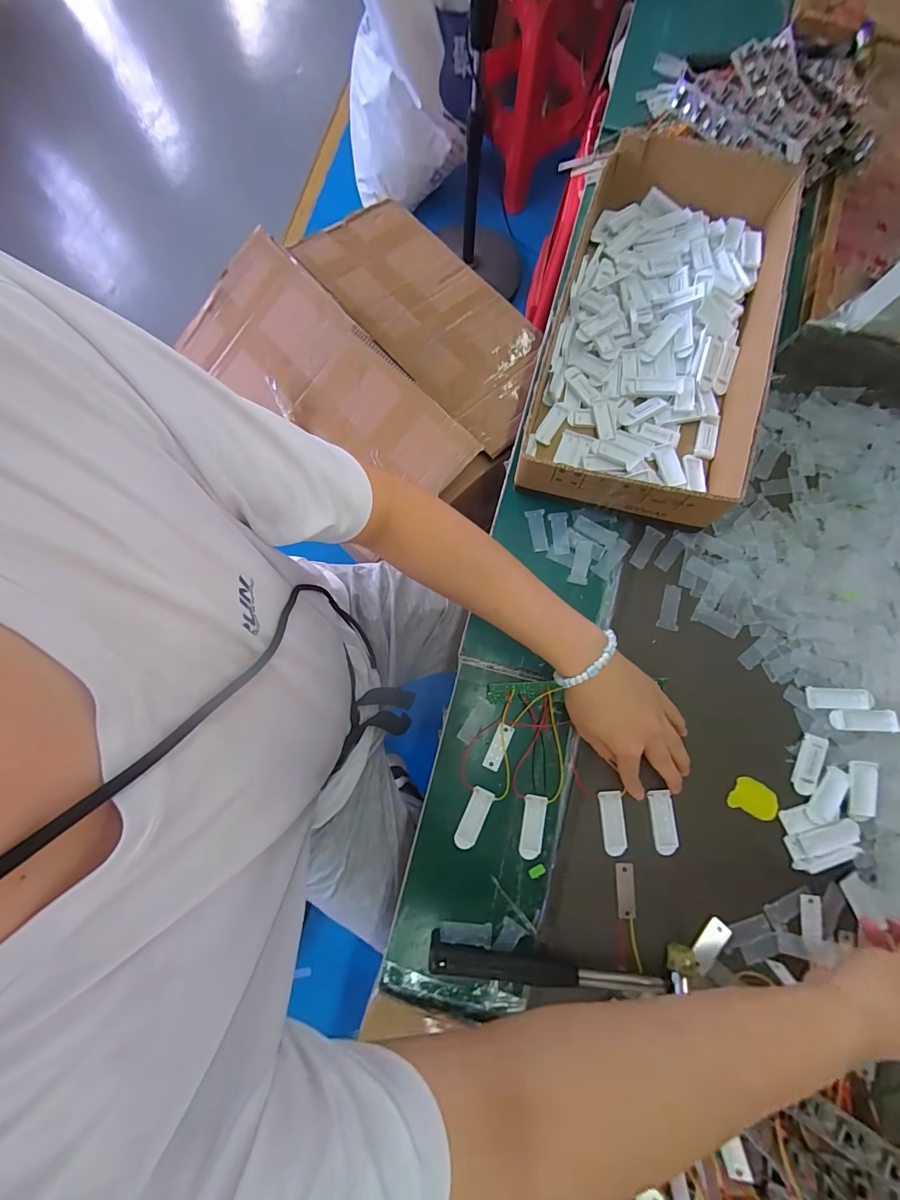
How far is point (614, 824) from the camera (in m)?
0.402
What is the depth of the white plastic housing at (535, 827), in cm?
40.8
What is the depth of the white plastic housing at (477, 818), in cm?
41.0
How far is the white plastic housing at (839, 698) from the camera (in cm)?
41.6
